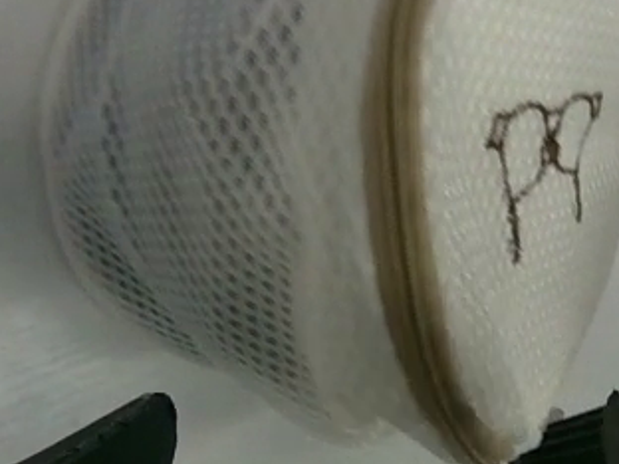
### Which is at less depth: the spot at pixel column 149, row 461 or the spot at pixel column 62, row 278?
The closer one is the spot at pixel column 149, row 461.

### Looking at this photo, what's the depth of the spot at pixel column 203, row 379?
Close to 28.9 centimeters.

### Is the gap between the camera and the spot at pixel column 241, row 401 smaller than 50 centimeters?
yes

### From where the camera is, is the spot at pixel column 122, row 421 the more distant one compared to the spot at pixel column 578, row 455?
no

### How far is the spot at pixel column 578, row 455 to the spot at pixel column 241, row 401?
Just about 13.4 centimeters.

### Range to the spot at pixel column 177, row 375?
Somewhere near 28.3 centimeters.

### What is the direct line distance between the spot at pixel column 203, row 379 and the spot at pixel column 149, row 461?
Approximately 15.4 centimeters.

